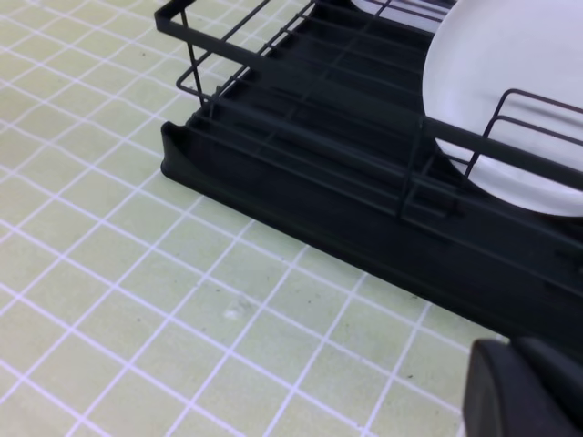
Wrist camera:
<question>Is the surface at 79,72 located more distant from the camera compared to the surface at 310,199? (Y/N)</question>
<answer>Y.</answer>
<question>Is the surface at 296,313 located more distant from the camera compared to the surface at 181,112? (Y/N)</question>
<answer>N.</answer>
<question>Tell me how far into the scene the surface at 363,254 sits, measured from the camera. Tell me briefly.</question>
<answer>393 millimeters or so.</answer>
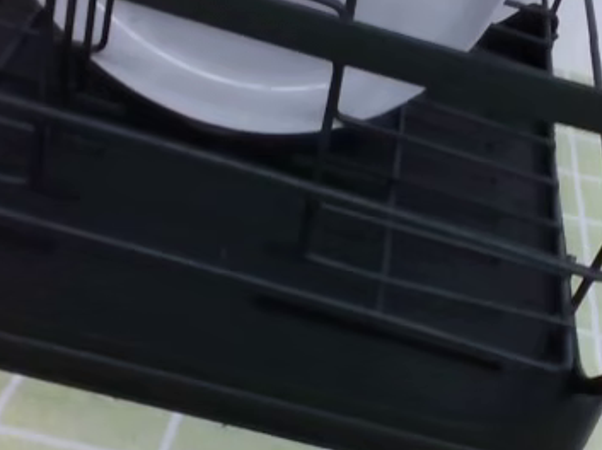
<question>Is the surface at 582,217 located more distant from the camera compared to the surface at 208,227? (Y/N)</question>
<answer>Y.</answer>
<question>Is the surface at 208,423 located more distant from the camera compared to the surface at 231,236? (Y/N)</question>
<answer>N.</answer>
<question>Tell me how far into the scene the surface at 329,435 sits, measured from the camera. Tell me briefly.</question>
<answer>311 millimeters or so.</answer>
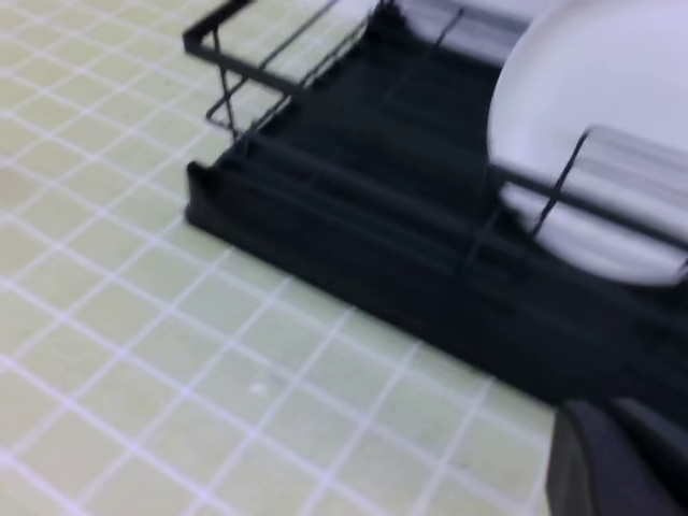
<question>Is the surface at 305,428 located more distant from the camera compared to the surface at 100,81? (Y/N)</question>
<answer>N.</answer>
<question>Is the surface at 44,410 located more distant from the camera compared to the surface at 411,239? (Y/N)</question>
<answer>N.</answer>
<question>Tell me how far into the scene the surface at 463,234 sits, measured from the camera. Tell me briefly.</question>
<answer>439 millimeters or so.</answer>
